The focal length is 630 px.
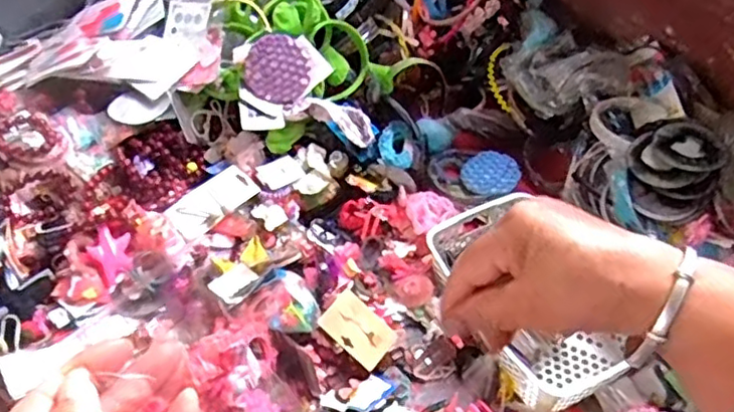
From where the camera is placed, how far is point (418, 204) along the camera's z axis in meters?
1.011

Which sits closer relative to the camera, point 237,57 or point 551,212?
point 551,212

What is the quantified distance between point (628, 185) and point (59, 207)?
2.594 ft

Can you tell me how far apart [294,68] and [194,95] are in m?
0.174

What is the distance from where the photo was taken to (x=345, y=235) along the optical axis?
102.0cm

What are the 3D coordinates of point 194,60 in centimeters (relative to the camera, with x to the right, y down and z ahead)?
(-27.2, -22.9, 99.5)

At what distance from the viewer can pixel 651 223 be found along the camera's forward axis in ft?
2.840

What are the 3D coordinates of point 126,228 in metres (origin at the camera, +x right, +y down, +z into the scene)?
(-0.344, 0.032, 0.903)

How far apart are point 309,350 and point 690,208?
0.548 m

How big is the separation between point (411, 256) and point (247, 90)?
35.7 centimetres

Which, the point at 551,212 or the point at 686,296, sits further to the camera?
the point at 551,212

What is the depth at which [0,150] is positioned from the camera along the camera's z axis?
2.864ft

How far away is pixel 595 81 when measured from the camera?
1.074 metres

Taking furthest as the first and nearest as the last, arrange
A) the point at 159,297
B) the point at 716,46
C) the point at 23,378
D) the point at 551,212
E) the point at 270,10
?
the point at 716,46 → the point at 270,10 → the point at 159,297 → the point at 23,378 → the point at 551,212

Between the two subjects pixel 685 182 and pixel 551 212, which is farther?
pixel 685 182

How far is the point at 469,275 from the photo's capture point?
13.23 inches

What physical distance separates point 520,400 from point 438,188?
15.13 inches

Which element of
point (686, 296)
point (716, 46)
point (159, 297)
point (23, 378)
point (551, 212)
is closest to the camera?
point (686, 296)

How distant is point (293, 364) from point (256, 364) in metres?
0.050

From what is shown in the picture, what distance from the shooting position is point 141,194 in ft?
3.071

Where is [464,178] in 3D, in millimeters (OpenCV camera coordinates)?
(172, -49, 1117)

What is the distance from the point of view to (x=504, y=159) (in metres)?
1.125

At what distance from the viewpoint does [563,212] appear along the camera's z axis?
327 mm
